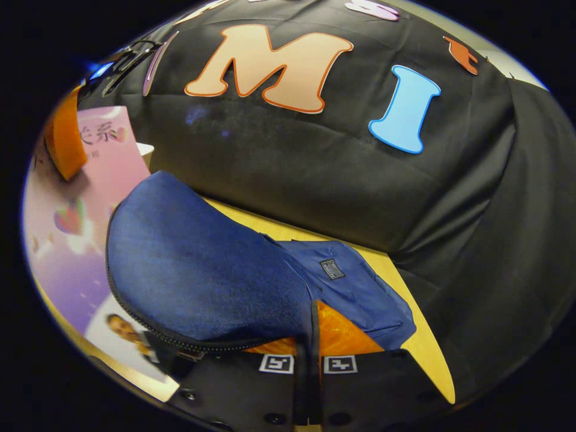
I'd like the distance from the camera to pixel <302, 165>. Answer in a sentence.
Measured from the camera, pixel <302, 165> is 17.3 inches away.
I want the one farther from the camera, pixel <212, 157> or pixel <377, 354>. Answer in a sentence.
Comparing pixel <212, 157> with pixel <377, 354>, the object at greater depth is pixel <212, 157>.
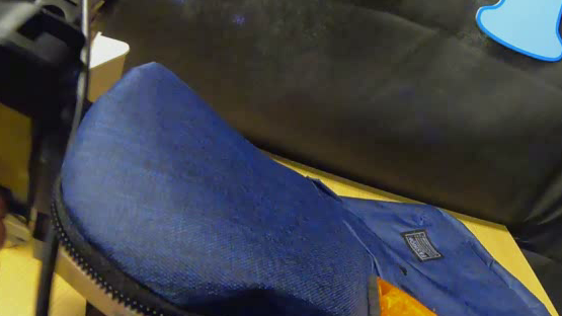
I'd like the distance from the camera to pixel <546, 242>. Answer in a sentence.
Measured from the camera, pixel <546, 242> is 18.0 inches away.
